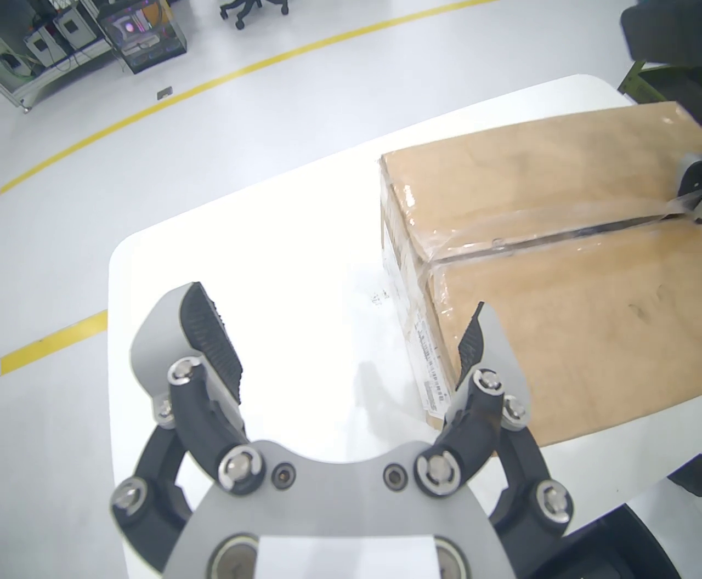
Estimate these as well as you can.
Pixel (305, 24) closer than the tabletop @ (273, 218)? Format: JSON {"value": false}
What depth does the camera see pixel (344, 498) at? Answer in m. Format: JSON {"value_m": 0.058}
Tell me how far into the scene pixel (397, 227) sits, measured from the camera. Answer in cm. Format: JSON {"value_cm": 22.7}
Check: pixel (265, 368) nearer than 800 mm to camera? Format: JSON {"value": true}
